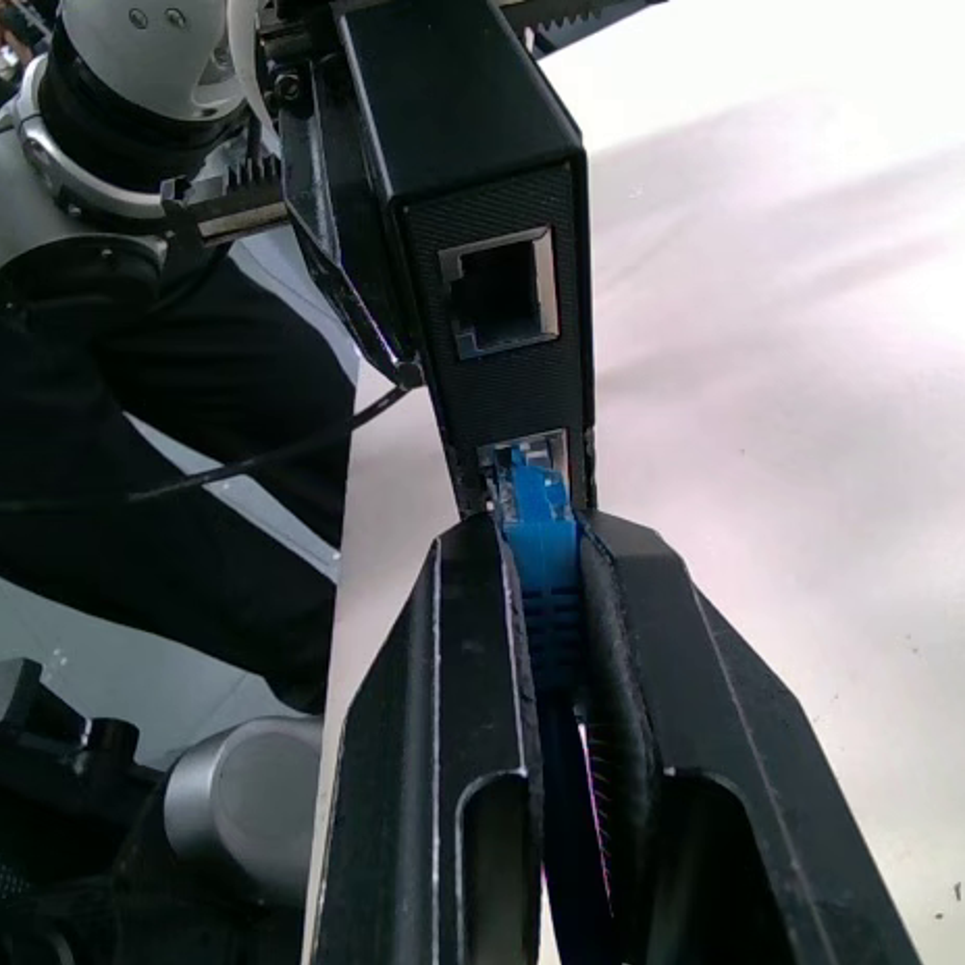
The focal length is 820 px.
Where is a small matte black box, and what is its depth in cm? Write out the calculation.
Location: (473, 250)
Endpoints: (399, 271), (586, 230)
Span in the image = √((586 - 399)² + (271 - 230)²) = 191 px
True span ≈ 2.0 cm
Distance = focal length · true span / span in the image = 820 · 2.0 / 191 = 8.6 cm
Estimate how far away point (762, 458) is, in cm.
24.3
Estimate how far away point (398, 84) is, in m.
0.089
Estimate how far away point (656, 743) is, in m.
0.061
